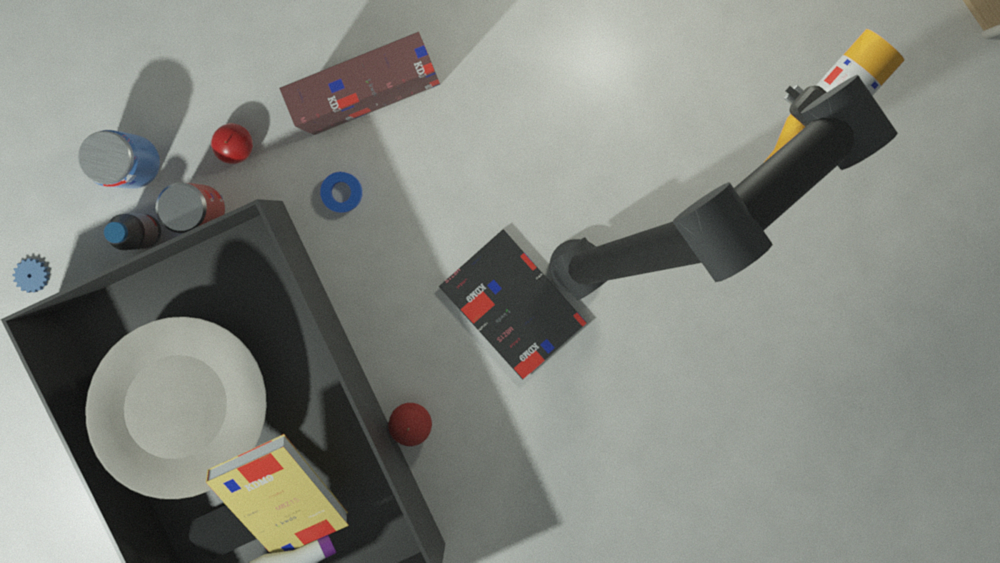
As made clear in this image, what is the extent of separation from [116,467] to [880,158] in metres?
1.220

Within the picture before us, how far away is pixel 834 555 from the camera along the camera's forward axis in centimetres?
163.7

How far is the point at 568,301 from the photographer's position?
1.610m

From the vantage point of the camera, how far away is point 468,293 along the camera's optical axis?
5.231ft

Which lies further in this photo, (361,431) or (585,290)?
(361,431)

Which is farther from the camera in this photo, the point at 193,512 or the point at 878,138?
the point at 193,512

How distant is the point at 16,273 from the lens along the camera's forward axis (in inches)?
62.72

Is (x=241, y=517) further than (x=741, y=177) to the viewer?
No

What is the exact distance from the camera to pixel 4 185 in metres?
1.597

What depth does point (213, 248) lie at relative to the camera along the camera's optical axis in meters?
1.601

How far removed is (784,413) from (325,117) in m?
0.842

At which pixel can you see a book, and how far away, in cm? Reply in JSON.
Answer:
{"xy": [277, 496], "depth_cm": 144.5}

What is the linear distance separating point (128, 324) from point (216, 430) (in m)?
0.247

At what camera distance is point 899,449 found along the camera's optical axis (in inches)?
64.02

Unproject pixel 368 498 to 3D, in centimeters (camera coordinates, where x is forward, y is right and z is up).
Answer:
(162.7, -20.9, -34.4)

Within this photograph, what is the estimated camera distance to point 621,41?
5.199 ft

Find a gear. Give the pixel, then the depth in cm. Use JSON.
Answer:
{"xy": [36, 277], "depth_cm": 159.3}

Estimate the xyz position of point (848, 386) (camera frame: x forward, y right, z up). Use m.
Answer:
(1.619, 0.550, -0.165)

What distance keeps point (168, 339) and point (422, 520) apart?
0.457m
